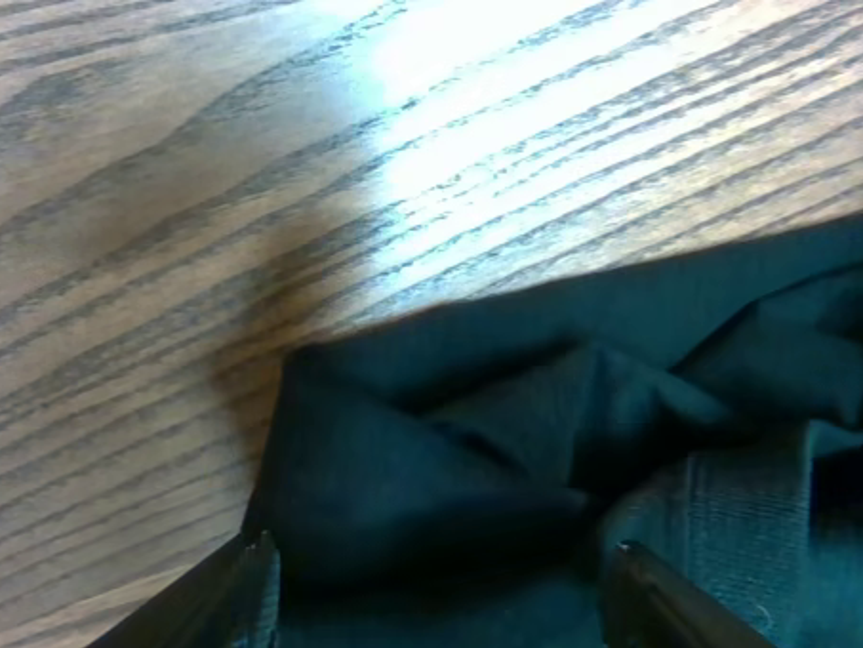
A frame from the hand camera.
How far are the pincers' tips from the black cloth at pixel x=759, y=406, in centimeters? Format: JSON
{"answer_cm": 11.8}
